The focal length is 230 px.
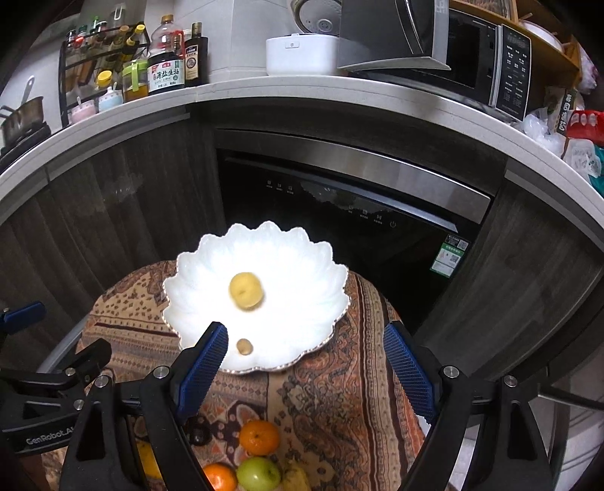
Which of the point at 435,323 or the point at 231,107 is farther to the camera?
the point at 435,323

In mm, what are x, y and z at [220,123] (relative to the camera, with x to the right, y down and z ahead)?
(-197, -319, 450)

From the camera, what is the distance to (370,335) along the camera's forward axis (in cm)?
34.6

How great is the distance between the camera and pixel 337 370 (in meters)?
0.304

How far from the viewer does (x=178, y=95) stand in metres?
0.359

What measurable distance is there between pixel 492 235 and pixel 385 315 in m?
0.235

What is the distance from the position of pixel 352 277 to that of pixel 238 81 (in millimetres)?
443

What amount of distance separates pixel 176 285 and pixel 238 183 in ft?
1.018

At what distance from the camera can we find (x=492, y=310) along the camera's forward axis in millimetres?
359

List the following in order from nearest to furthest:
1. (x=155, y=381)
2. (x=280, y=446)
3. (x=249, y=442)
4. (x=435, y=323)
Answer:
1. (x=155, y=381)
2. (x=249, y=442)
3. (x=280, y=446)
4. (x=435, y=323)

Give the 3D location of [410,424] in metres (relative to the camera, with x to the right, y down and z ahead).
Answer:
(0.144, 0.224, 0.236)

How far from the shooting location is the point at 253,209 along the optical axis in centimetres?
56.3

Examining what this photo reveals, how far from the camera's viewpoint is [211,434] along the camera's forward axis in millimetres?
221

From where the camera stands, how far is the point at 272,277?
41.1 cm

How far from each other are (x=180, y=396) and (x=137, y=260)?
21.93 inches

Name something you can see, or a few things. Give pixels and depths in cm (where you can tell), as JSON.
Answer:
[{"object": "green apple", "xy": [258, 473]}, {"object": "small brown fruit", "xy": [244, 346], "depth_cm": 29.0}, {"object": "counter", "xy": [302, 90], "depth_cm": 29.8}, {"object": "dark built-in appliance", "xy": [358, 234], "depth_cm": 44.6}, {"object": "white scalloped plate", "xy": [302, 271], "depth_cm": 40.3}, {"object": "round yellow fruit", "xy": [245, 291], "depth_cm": 34.2}]

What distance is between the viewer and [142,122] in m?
0.335

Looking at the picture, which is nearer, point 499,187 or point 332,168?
point 499,187
